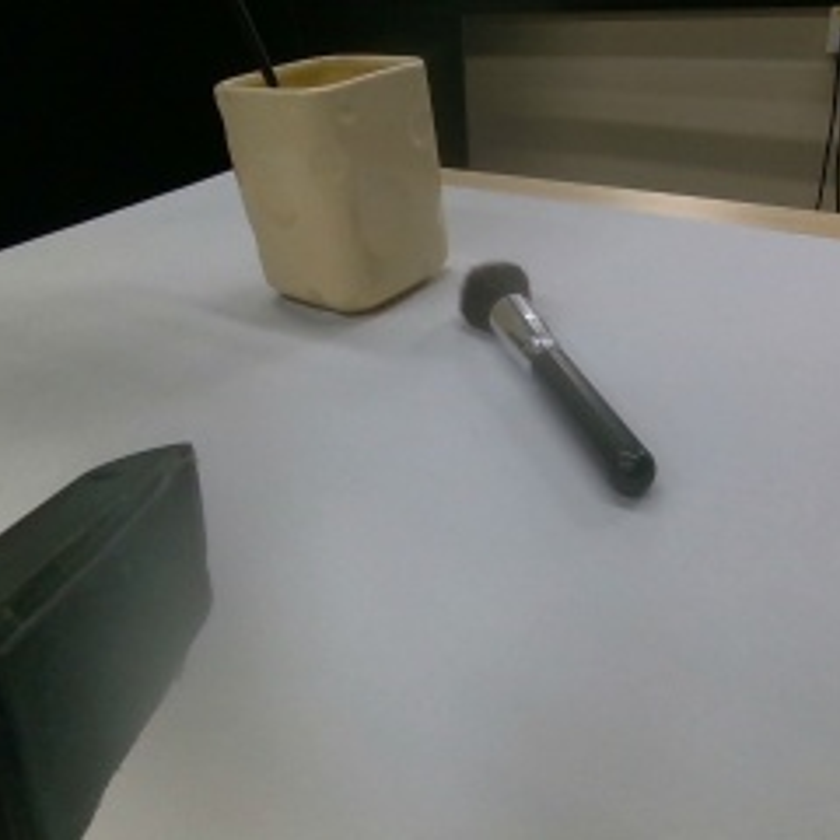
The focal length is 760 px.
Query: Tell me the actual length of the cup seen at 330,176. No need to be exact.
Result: 14 centimeters
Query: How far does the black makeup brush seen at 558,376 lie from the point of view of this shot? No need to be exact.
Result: 29 centimeters
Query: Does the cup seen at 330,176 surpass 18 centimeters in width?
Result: no
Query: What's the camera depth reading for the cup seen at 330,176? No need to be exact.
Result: 34 centimeters
